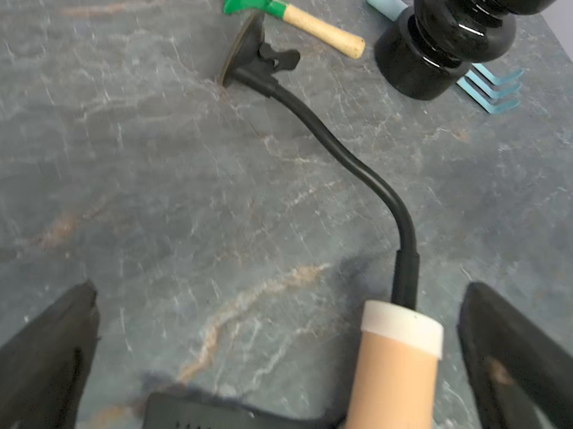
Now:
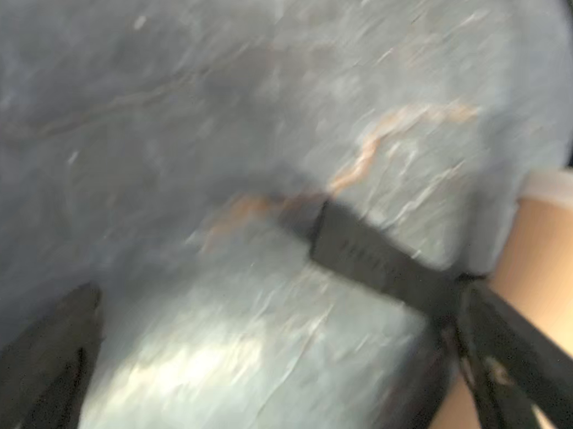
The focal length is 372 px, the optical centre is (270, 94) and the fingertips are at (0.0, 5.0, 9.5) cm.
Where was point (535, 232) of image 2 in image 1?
[363, 363]
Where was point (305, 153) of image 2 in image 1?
[153, 359]
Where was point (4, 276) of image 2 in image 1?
out of view
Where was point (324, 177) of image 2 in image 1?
[173, 372]
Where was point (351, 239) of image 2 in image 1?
[184, 420]
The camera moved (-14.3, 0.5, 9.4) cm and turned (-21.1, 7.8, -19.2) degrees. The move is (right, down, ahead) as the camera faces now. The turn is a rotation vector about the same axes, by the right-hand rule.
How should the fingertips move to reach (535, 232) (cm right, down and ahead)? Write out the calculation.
Same point in image 1: (363, 363)
Lens distortion: small
Without the rotation = (363, 363) rotated by (21.1, -7.8, 19.2) degrees = (244, 197)
Shift in x = 244 − 535 = -291 px
Pixels from centre = 244 − 270 = -26 px
Depth = (focal length × move right − pixels from centre × move ahead) ÷ shift = (372 × (-14.3) − (-26) × 9.4) ÷ (-291) = (-5319.6 − (-244.4)) ÷ (-291) = -5075.2 ÷ (-291) = 17.4 cm
Right of the camera ≈ 12.4 cm
Down from the camera ≈ 6.1 cm
From the fingertips = (right, down, depth) − fingertips = (12.4, 6.1, 17.4) − (0.0, 5.0, 9.5) = (12.4, 1.1, 7.9) cm
If I closed now, would that point be between the fingertips? no
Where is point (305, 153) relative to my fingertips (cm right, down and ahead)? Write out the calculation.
Same point in image 1: (153, 359)
Lens distortion: small
Without the rotation = (153, 359) rotated by (21.1, -7.8, 19.2) degrees = (64, 148)
Shift in x = 64 − 305 = -241 px
Pixels from centre = 64 − 270 = -206 px
Depth = (focal length × move right − pixels from centre × move ahead) ÷ shift = (372 × (-14.3) − (-206) × 9.4) ÷ (-241) = (-5319.6 − (-1936.4)) ÷ (-241) = -3383.2 ÷ (-241) = 14.0 cm
Right of the camera = (x − centre x) × depth ÷ focal length = (305 − 270) × 14.0 ÷ 372 = 1.3 cm
Down from the camera = (y − centre y) × depth ÷ focal length = (153 − 94) × 14.0 ÷ 372 = 2.2 cm
From the fingertips = (right, down, depth) − fingertips = (1.3, 2.2, 14.0) − (0.0, 5.0, 9.5) = (1.3, -2.8, 4.5) cm
If I closed now, would that point be between the fingertips? no
